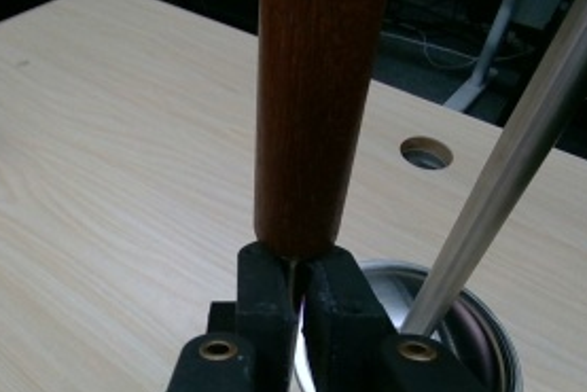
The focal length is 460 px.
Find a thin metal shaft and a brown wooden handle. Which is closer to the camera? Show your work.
Thin metal shaft: at (477, 223), depth: about 19.7 cm
Brown wooden handle: at (318, 30), depth: about 6.9 cm
Depths: 6.9 < 19.7
Answer: brown wooden handle
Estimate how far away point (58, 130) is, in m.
0.45
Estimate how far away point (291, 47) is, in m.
0.07
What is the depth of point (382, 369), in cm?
7.3
